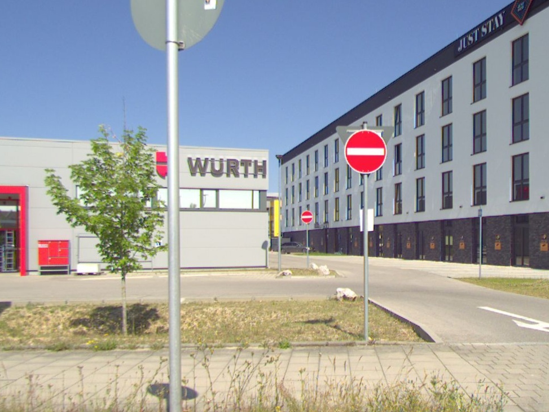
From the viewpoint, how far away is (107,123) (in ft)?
41.2

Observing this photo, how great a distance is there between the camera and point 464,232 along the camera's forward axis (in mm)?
35384

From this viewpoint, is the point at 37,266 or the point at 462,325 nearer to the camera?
the point at 462,325

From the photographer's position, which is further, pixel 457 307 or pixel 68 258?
pixel 68 258

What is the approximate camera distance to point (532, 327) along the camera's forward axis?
27.2 feet

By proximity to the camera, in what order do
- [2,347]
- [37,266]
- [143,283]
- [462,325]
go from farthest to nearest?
[37,266] > [143,283] > [462,325] > [2,347]

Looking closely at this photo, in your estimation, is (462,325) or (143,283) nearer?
(462,325)

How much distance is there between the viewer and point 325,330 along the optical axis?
8.59 metres

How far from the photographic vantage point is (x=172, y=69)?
296cm

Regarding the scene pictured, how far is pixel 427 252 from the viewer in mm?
40395

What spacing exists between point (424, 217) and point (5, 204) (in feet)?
94.1

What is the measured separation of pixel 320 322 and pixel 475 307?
4082 mm

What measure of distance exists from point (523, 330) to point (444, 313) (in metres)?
2.66

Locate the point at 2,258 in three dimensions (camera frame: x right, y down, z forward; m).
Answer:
(-15.17, 2.94, 33.47)

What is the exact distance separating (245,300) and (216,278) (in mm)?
8493

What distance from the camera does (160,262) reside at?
31.0m

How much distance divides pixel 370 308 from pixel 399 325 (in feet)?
10.2

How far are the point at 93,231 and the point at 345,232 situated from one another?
47.7m

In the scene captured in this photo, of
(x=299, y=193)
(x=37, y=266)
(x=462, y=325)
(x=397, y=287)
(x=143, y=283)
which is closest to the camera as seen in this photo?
(x=462, y=325)

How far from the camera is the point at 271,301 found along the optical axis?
15.5 metres

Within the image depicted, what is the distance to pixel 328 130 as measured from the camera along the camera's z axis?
65352 millimetres

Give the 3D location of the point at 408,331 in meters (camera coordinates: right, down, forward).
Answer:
(2.06, 1.83, 8.29)

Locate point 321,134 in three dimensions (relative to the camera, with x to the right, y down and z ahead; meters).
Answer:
(5.85, -8.31, 67.82)
